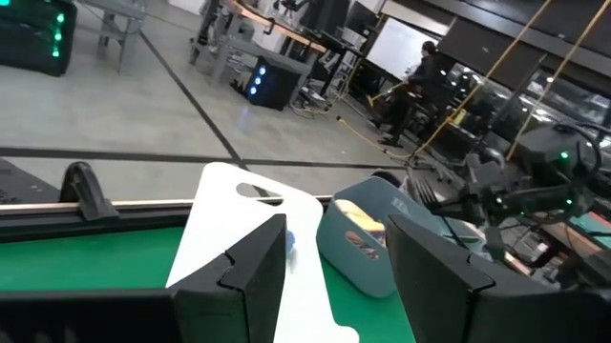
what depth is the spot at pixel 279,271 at 9 centimeters
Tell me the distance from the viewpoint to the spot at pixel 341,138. 392 centimeters
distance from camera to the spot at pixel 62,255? 25 centimeters
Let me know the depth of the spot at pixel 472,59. 456 centimeters
